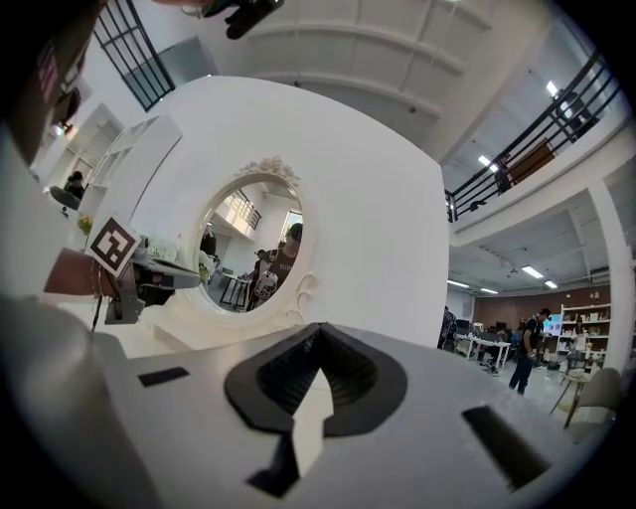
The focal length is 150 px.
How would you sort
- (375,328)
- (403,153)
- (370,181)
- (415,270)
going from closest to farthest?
(375,328) → (415,270) → (370,181) → (403,153)

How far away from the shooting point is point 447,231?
0.641 metres

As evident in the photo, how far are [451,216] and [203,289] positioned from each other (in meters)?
3.887

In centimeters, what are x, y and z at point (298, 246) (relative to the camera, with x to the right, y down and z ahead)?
(-8.1, -1.5, 53.9)

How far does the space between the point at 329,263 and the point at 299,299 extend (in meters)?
0.166

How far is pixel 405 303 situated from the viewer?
1.753 ft

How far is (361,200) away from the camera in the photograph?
61.4 cm

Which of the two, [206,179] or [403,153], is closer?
[206,179]

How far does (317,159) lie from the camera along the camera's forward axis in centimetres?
64.2

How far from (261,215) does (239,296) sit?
33.5 centimetres

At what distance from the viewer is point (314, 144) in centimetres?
66.6

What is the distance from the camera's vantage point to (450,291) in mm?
4020

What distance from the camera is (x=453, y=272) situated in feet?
12.650

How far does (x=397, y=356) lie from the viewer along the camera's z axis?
0.203 feet

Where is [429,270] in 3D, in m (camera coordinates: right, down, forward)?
(0.486, 0.092, 0.577)

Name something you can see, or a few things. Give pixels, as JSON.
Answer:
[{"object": "mirror", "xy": [253, 254]}]

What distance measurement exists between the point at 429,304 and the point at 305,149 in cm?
91.9

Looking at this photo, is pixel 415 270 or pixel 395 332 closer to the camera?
pixel 395 332
